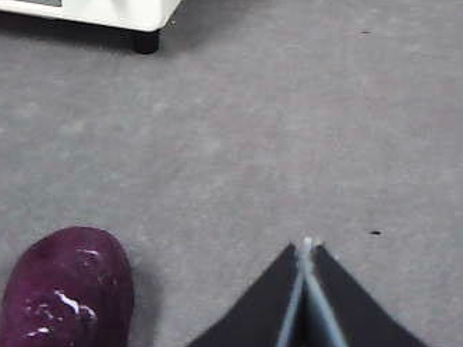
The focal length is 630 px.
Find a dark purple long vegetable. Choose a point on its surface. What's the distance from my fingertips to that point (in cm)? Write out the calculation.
Where the fingertips would meet: at (309, 258), depth ≈ 13.4 cm
Dark purple long vegetable: at (63, 308), depth ≈ 20.4 cm
Ahead = object depth - fingertip depth = 20.4 - 13.4 = 7.0 cm
Right of the fingertips ≈ -8.0 cm
Down from the fingertips ≈ 3.0 cm
Distance = √(ahead² + right² + down²) = √(7.0² + (-8.0)² + 3.0²) = 11.0 cm
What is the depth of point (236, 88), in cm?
41.8
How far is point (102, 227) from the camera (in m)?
0.30
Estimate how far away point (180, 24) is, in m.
0.49
